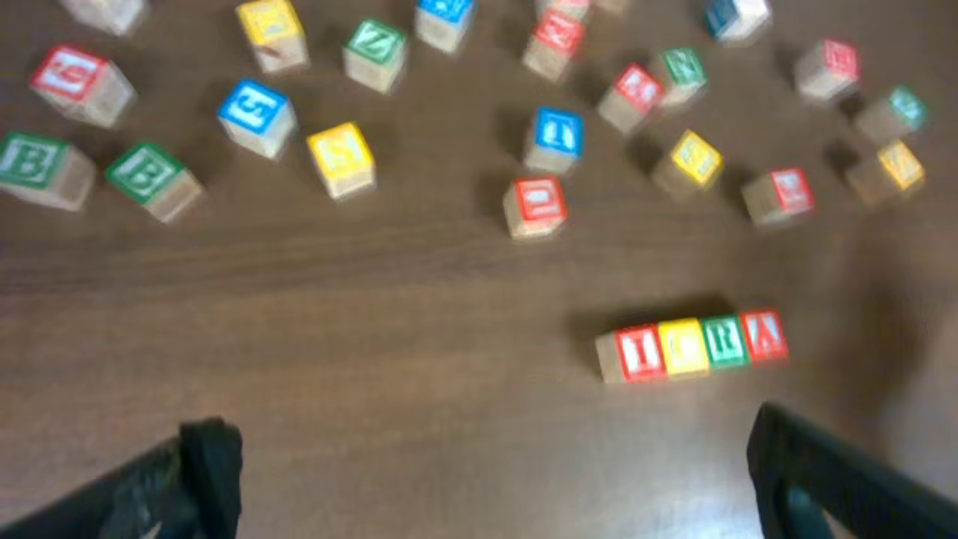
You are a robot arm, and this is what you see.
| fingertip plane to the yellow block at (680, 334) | 190 millimeters. |
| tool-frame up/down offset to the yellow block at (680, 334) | Down by 101 millimeters. |
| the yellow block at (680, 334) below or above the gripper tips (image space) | Above. |
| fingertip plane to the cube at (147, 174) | 198 millimeters. |
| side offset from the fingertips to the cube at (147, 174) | Left by 188 millimeters. |
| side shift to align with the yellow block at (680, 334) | Right by 128 millimeters. |
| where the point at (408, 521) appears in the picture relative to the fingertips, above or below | Below. |
